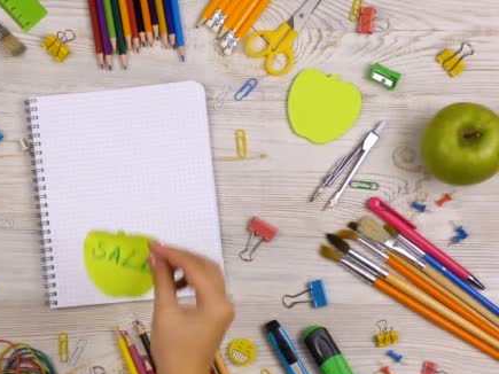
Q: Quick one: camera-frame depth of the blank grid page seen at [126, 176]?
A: About 95.1 cm.
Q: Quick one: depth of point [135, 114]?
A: About 95.2 cm.
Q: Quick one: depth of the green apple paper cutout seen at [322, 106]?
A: About 94.9 cm.
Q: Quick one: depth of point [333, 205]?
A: About 95.4 cm.
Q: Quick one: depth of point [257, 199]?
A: About 95.6 cm.
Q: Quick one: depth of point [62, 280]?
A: About 95.4 cm.
